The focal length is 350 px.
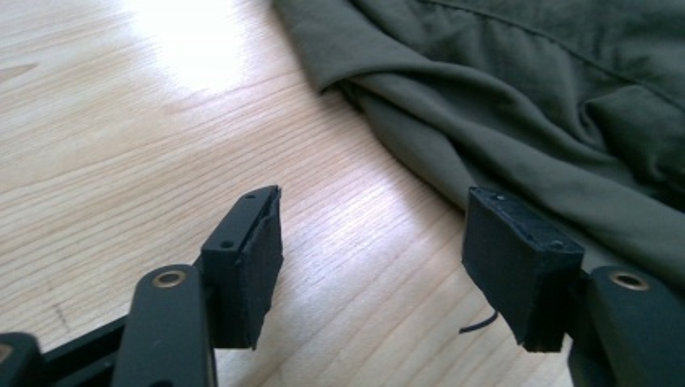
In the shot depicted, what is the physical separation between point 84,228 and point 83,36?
0.331 feet

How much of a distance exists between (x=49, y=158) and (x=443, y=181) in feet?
0.47

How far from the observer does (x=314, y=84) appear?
154 mm

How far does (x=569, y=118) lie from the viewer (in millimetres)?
137

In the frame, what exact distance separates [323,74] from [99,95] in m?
0.09

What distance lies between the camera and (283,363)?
0.334 feet

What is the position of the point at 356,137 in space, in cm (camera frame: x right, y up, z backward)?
(0.6, 2.3, -14.5)

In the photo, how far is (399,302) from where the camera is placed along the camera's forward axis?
0.375 feet

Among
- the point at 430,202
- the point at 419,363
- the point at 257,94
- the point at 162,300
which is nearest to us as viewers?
the point at 162,300

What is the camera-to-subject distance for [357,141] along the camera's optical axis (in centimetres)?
14.4

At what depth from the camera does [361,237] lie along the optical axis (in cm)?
12.4

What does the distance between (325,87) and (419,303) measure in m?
0.10

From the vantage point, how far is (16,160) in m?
0.13

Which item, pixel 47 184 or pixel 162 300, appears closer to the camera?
pixel 162 300

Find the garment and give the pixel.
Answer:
[525, 97]

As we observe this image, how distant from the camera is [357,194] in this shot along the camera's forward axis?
0.13 meters

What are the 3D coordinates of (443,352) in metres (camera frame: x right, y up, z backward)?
(0.031, -0.049, -0.108)

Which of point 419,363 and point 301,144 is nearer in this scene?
point 419,363
